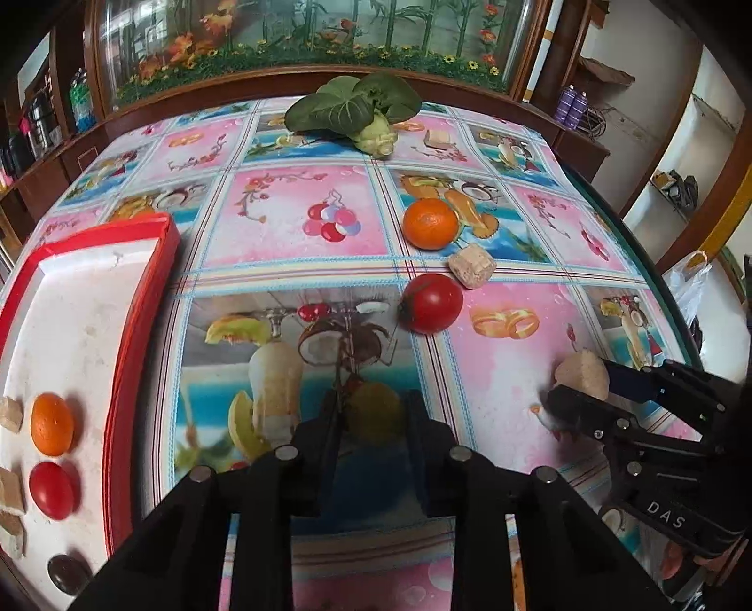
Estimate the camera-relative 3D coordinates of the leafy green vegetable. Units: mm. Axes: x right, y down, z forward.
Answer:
-13, -205, 220
